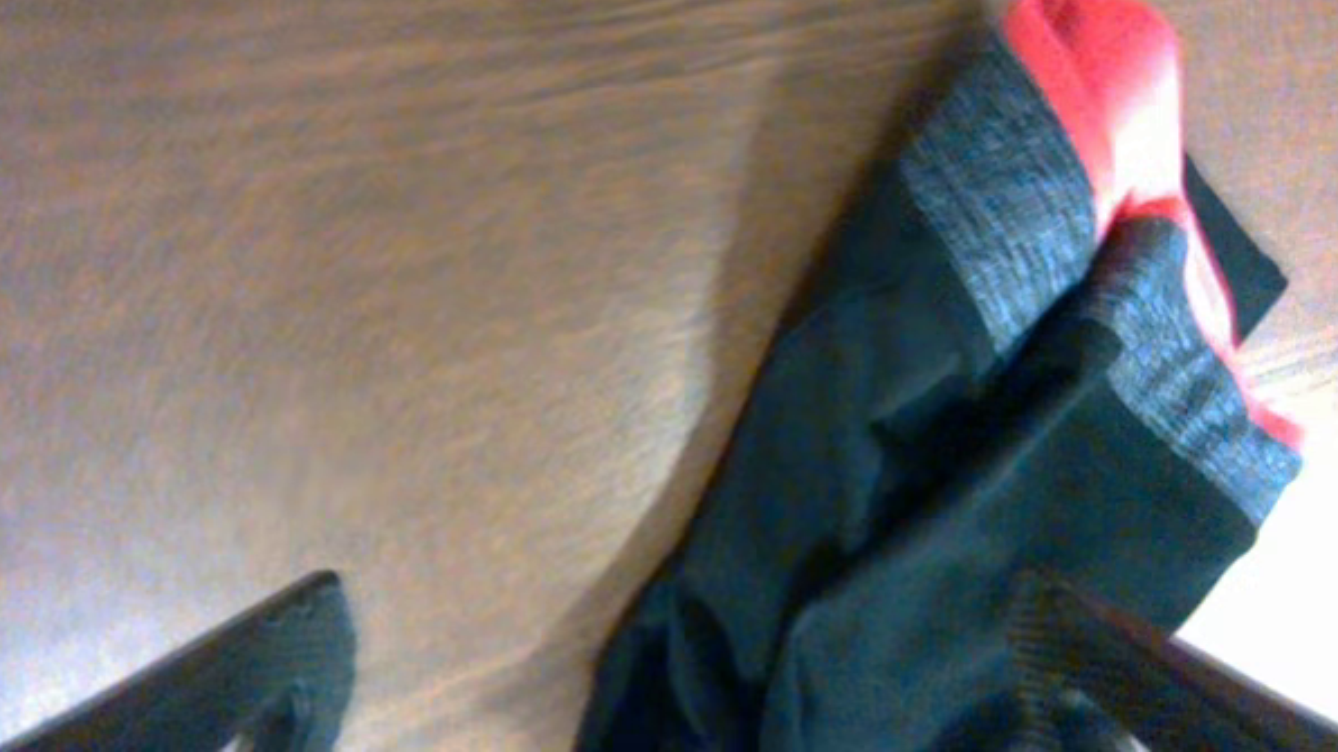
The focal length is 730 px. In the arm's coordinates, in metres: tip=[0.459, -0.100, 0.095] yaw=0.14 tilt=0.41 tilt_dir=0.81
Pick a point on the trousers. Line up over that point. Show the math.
Trousers: pixel (979, 503)
Going straight down, the gripper lands at: (553, 399)
Offset right in the picture ≈ 0.104 m
Offset up in the picture ≈ -0.026 m
Picture right, in the arm's axes = (cos(yaw), sin(yaw)) = (cos(0.14), sin(0.14)) = (0.990, 0.140)
Picture up, in the arm's axes = (-sin(yaw), cos(yaw)) = (-0.140, 0.990)
Move = offset right × picture right + offset up × picture up = 0.104 × (0.990, 0.140) + (-0.026) × (-0.140, 0.990) = (0.107, -0.011) m
Target = tip + move = (0.459, -0.100) + (0.107, -0.011) = (0.566, -0.111) m
Distance to move = √(0.107² + (-0.011)²) = 0.108 m
Already lined up (within 0.02 m)? 0.108 ≥ 0.02, so no
